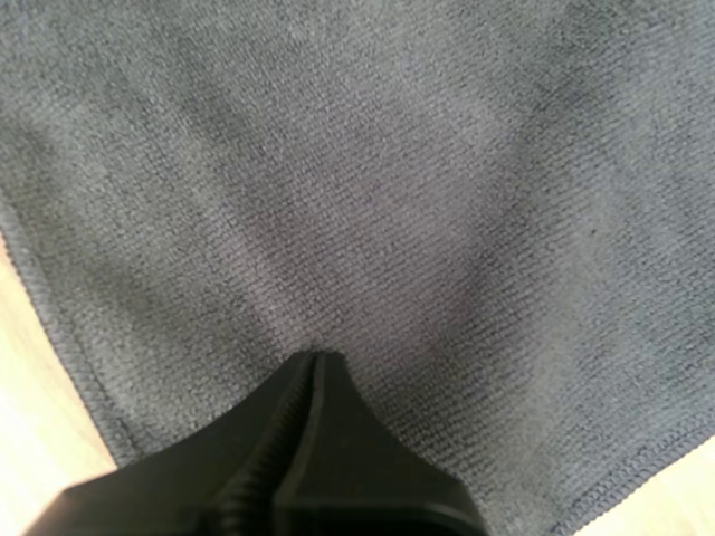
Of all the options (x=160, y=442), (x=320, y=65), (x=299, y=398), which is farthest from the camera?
(x=320, y=65)

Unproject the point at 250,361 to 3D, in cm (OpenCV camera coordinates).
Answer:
(-4.1, 3.4, 15.6)

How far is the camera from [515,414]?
0.158 meters

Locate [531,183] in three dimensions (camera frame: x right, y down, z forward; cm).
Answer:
(6.5, -3.2, 16.9)

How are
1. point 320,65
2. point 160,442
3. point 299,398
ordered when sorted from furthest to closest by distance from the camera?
point 320,65 → point 160,442 → point 299,398

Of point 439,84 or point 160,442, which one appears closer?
point 160,442

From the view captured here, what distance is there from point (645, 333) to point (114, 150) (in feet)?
0.706

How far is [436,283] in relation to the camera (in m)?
0.164

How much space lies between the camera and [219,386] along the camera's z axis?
15.5 cm

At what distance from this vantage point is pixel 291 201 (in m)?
0.164

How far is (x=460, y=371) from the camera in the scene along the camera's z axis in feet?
0.524

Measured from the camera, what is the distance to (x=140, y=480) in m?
0.072

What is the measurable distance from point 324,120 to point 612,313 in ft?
0.440

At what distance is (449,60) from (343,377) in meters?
0.131

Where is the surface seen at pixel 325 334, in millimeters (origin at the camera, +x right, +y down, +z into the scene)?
(-14, 25, 159)

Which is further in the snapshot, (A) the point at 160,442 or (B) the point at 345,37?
(B) the point at 345,37

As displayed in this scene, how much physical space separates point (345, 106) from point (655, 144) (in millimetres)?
124

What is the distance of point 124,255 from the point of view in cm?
15.9

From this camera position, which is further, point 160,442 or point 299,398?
point 160,442

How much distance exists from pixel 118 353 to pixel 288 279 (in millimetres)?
66

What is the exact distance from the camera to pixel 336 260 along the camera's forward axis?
0.162 m

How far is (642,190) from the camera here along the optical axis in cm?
17.0
